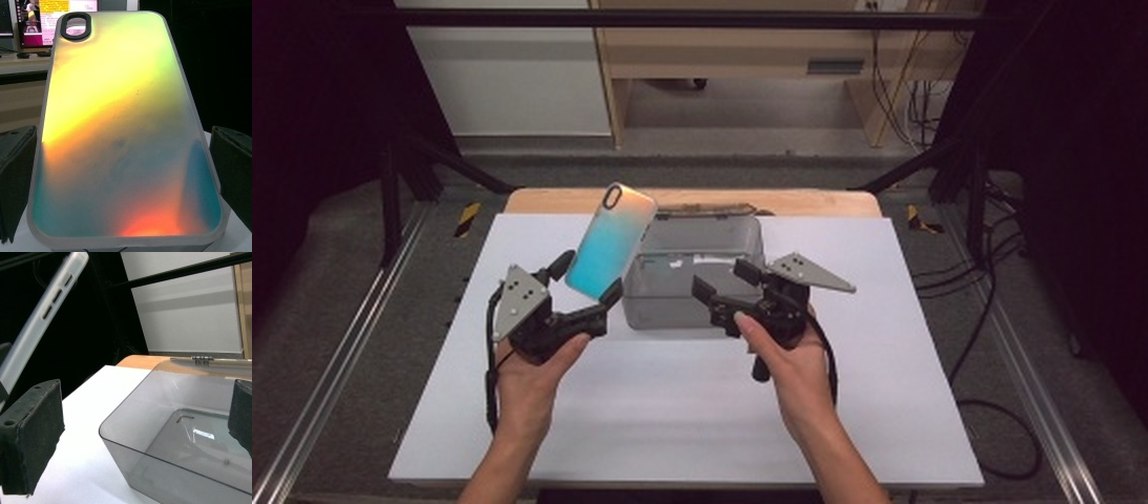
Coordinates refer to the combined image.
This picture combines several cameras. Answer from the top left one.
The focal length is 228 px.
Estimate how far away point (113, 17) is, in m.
0.169
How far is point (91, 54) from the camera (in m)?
0.139
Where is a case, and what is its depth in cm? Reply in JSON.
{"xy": [123, 130], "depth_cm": 9.5}
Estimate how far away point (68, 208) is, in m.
0.079
